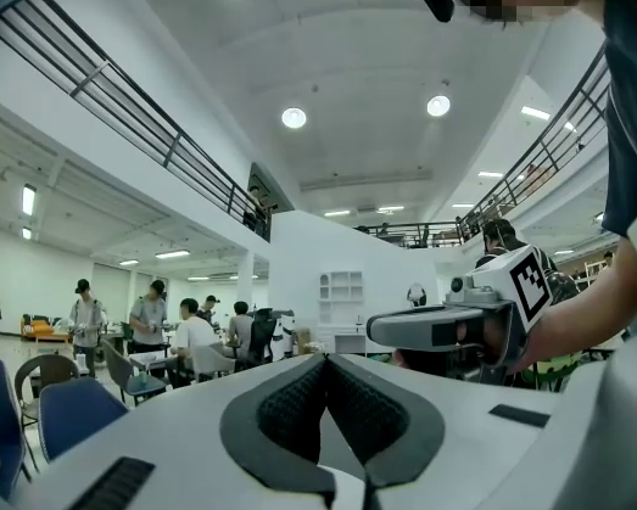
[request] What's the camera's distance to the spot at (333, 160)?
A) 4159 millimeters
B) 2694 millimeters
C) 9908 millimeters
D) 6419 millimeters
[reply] D)
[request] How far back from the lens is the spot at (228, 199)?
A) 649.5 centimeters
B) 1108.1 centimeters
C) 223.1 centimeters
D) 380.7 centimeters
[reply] D)
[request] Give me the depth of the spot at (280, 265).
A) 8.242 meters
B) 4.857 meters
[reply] B)
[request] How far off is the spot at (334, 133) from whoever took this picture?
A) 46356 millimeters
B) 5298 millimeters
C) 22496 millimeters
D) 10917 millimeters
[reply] B)
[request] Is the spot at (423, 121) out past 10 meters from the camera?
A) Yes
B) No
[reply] B)
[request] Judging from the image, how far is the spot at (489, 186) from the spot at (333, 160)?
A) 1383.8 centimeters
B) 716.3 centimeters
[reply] B)
